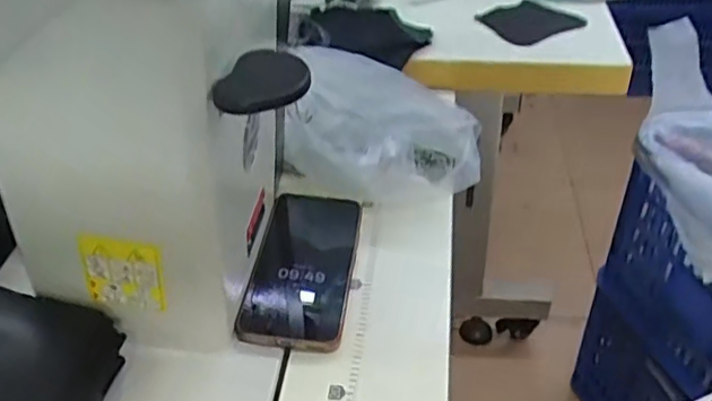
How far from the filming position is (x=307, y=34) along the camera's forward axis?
73.2 centimetres

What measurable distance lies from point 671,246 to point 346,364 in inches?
27.58

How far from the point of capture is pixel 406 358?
0.449 m

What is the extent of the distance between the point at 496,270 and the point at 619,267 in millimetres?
784

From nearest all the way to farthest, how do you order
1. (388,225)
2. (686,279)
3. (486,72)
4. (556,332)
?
(388,225)
(486,72)
(686,279)
(556,332)

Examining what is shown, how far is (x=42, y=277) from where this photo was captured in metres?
0.428

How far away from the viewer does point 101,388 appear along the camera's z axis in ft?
1.319

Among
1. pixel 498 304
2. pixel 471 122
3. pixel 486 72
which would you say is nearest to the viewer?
pixel 471 122

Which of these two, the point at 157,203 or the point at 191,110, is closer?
the point at 191,110

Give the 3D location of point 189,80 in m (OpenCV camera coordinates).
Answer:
(-0.082, -0.059, 0.329)

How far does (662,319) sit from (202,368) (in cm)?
81.2

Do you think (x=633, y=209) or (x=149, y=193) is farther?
(x=633, y=209)

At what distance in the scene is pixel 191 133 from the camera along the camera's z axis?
1.154 ft

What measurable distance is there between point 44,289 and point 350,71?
0.305 metres

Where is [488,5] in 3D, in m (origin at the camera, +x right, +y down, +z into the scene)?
(0.191, -0.282, 0.957)

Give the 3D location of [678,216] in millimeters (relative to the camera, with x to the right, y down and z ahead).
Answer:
(456, 22, 927)

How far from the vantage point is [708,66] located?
2.345 meters

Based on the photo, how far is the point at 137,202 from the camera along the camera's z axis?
15.03 inches

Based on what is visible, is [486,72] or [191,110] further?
[486,72]

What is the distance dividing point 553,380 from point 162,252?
116.1 centimetres

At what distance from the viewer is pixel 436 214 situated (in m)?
0.576

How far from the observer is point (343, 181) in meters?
0.573

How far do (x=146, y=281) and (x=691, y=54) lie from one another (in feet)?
2.934
